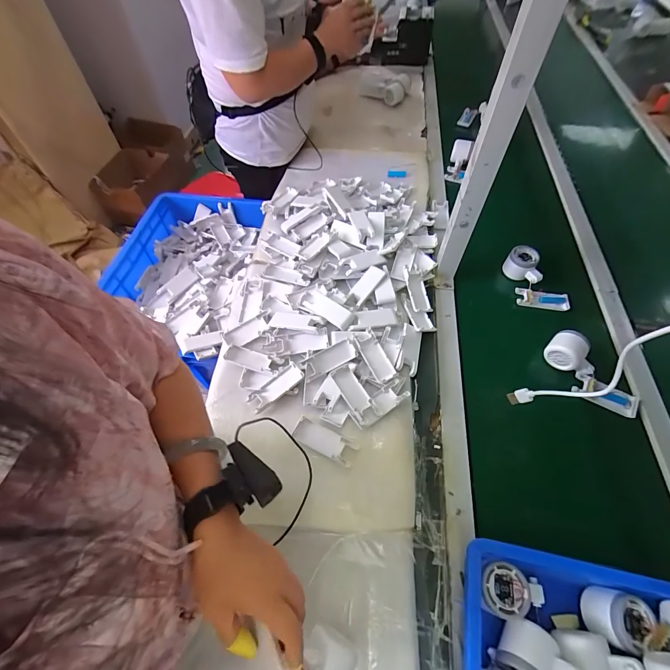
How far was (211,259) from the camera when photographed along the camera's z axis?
93.3 centimetres

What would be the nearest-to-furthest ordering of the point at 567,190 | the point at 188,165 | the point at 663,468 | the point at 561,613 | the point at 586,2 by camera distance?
the point at 561,613
the point at 663,468
the point at 567,190
the point at 188,165
the point at 586,2

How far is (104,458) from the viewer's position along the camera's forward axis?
242 millimetres

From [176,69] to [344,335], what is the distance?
816mm

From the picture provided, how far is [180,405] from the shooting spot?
38.0 centimetres

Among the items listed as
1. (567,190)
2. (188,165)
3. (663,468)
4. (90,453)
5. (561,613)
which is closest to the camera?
(90,453)

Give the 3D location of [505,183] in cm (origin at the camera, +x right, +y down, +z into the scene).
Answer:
(41.5, -36.6, 82.7)

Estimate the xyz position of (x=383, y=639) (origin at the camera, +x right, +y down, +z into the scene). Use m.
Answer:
(0.061, 0.381, 0.427)

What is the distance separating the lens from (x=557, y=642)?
0.39 metres

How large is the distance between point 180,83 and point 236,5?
1.110ft

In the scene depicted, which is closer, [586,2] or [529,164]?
[529,164]

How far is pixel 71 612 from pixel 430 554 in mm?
418

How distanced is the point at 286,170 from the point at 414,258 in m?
0.47

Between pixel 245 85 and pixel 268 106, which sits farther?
pixel 268 106

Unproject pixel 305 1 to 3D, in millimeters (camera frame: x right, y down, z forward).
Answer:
(-66, -754, 773)

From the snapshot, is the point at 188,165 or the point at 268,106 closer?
the point at 268,106

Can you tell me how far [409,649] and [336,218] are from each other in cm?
73.8

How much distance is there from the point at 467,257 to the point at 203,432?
0.72 meters

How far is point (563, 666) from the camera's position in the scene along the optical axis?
368 mm

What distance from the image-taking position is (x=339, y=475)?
51.5cm

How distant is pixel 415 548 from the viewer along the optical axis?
476 mm

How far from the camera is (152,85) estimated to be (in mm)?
908

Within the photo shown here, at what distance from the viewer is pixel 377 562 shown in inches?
18.42
